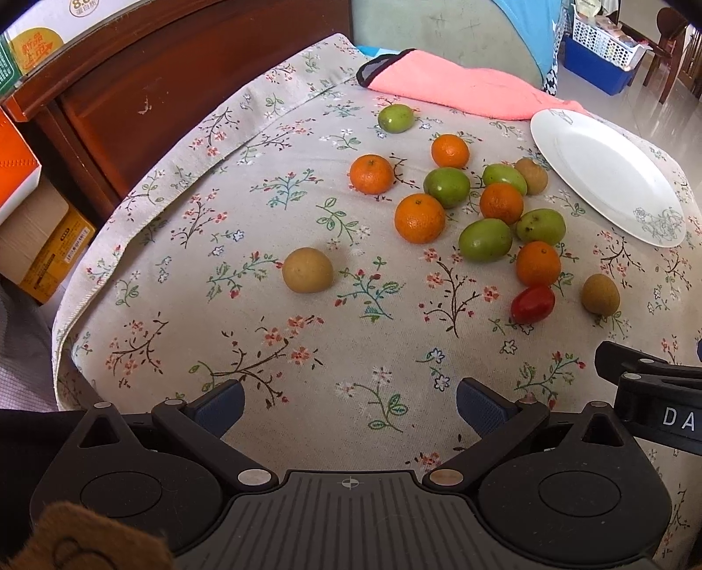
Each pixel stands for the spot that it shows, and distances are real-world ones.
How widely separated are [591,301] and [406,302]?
0.414 ft

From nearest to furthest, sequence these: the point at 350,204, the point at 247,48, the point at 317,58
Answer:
the point at 350,204, the point at 247,48, the point at 317,58

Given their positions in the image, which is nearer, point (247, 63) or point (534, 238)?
point (534, 238)

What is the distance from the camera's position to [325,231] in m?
0.23

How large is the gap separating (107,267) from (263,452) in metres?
0.19

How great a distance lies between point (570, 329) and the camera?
0.593 feet

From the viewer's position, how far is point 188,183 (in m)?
0.25

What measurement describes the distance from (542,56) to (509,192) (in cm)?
35.2

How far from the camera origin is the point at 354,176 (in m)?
0.23

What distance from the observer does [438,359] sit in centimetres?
18.0

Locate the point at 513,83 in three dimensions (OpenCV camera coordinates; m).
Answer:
(0.198, -0.272, 0.301)

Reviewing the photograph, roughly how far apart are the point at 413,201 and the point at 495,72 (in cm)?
29.5

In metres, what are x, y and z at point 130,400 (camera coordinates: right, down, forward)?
(-0.142, 0.061, 0.169)

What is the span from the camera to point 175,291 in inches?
8.35

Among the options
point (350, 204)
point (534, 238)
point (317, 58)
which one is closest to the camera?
point (534, 238)

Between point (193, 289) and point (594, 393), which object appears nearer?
point (594, 393)

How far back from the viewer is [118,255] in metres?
0.21

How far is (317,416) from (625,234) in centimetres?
29.1

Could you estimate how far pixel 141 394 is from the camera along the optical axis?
0.17m

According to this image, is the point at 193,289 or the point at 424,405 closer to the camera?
the point at 424,405

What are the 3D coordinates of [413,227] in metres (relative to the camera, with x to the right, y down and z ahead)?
(0.038, -0.048, 0.199)

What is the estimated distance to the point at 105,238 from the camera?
21.4 cm

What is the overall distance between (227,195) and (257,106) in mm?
127
